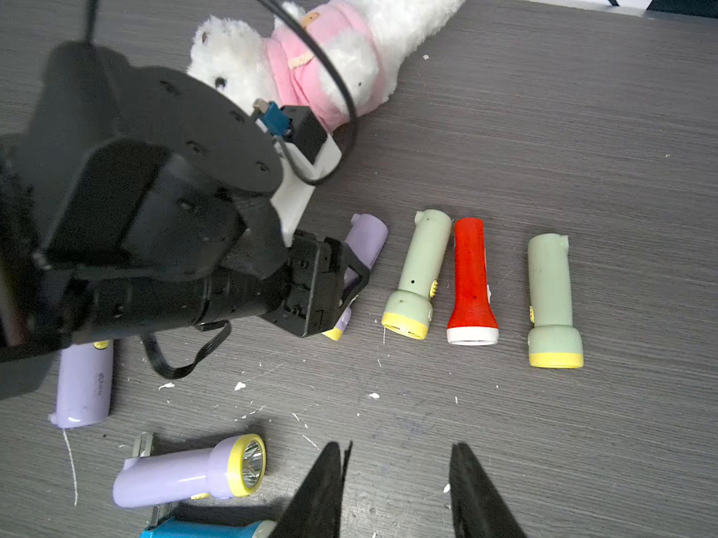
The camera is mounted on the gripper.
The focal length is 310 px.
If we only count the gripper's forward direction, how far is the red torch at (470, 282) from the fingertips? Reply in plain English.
Close to 0.196 m.

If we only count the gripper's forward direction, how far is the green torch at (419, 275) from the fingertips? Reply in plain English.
Close to 0.201 m.

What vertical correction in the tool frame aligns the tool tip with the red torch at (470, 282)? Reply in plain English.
Go 0.044 m down.

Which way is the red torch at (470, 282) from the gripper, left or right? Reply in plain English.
For the red torch at (470, 282), it's right.

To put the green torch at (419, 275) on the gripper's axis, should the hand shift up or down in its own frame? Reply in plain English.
It's down.

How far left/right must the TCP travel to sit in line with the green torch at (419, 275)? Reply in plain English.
For the green torch at (419, 275): 0.012 m right.

